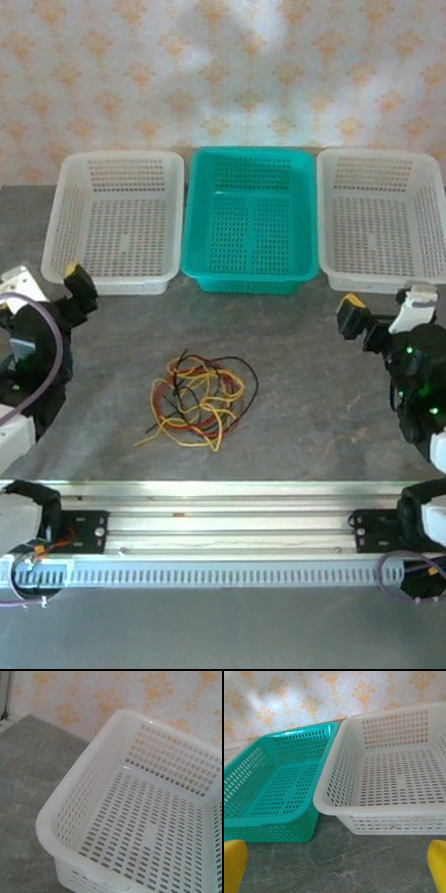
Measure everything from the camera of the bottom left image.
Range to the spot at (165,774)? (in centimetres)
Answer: 52.7
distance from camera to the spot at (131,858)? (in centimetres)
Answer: 38.1
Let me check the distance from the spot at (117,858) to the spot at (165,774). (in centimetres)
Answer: 21.8
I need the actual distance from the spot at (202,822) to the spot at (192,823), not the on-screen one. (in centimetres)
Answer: 2.4
